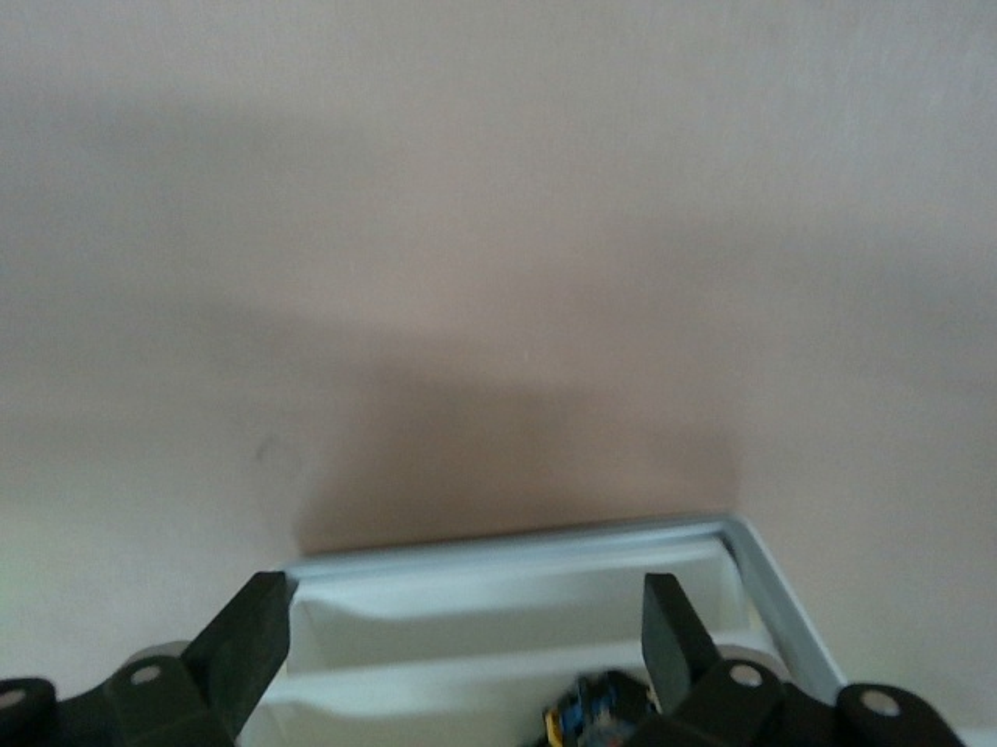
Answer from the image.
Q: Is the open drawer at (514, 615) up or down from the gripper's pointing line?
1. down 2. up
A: 1. down
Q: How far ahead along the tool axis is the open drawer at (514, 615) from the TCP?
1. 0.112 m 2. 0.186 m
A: 2. 0.186 m
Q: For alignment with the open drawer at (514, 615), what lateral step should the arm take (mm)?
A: 17 mm to the right
